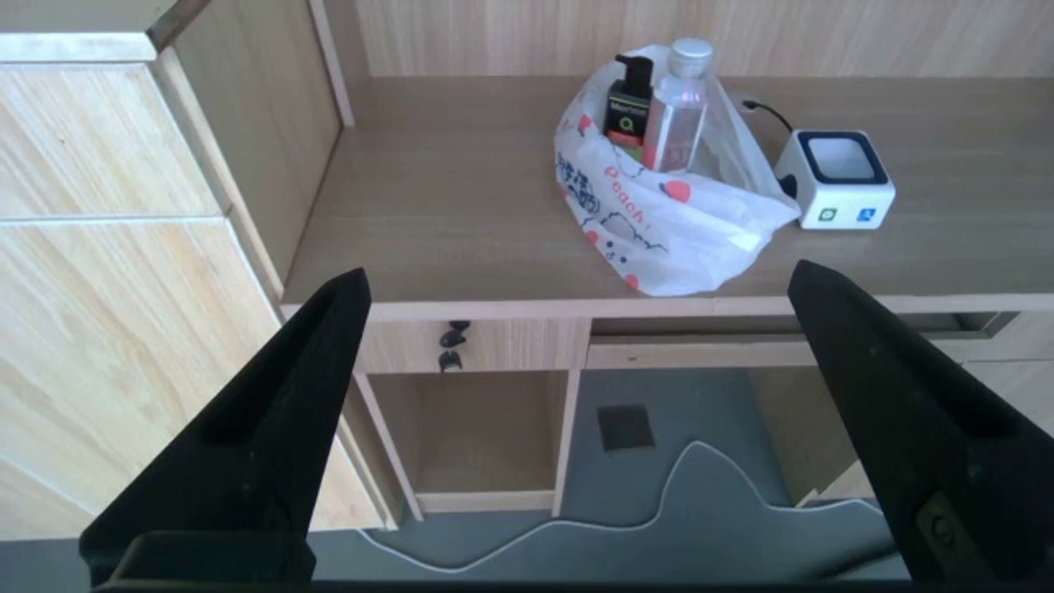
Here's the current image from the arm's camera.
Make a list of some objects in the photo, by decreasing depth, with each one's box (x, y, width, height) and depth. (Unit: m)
wooden cabinet: [356, 372, 222, 147], 1.000 m
wooden cabinet: [356, 318, 234, 56], 0.585 m
white plastic bag: [555, 61, 245, 235], 0.497 m
clear plastic bottle: [644, 38, 69, 135], 0.494 m
wooden cabinet: [0, 0, 397, 539], 0.394 m

